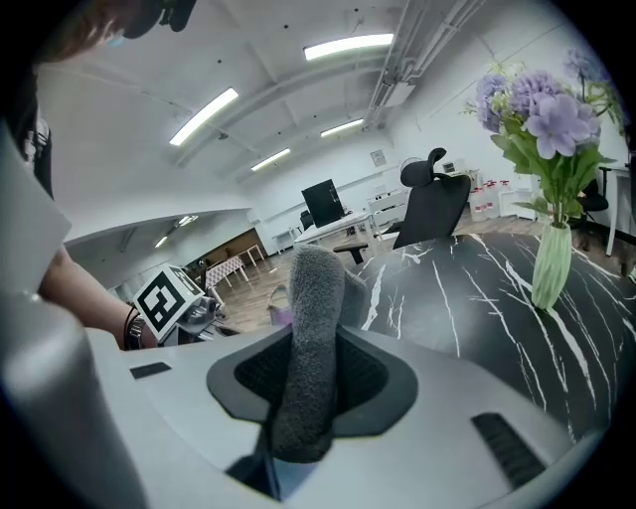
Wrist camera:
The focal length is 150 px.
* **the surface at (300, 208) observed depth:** 522 centimeters
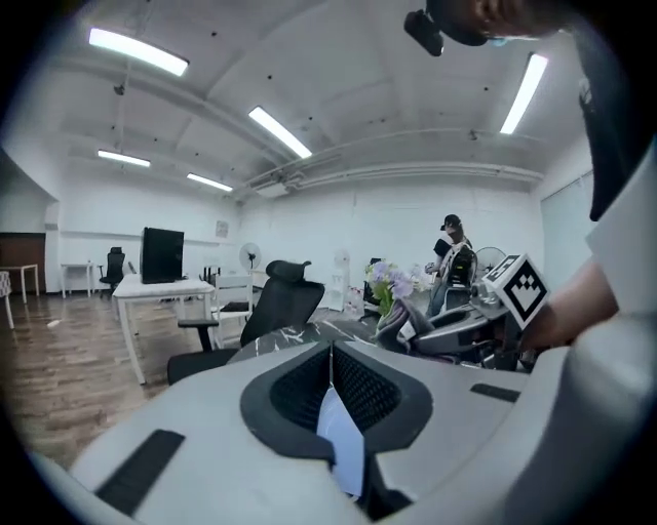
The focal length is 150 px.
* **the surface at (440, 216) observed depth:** 242 centimeters
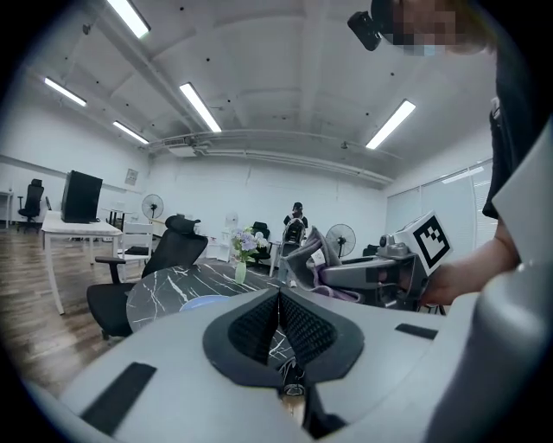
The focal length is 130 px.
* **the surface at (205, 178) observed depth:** 353 centimeters
